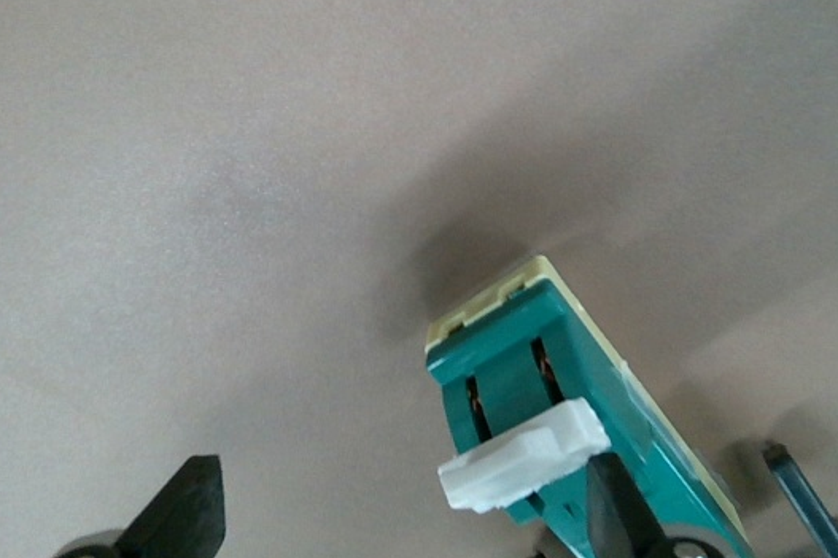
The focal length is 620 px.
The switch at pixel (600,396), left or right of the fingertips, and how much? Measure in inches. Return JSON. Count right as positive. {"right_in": 1.9}
